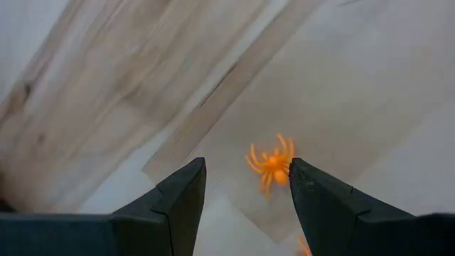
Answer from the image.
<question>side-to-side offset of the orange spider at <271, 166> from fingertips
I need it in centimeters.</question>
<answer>1.3 to the right</answer>
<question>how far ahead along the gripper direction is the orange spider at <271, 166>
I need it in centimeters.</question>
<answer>1.4</answer>
